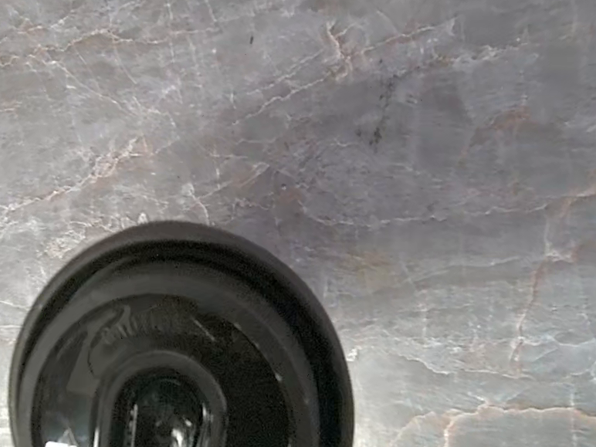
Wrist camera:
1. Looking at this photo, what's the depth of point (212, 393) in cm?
10.4
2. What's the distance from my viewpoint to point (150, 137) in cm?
23.3
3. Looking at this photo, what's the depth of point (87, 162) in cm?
23.3
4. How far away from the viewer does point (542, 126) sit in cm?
23.5
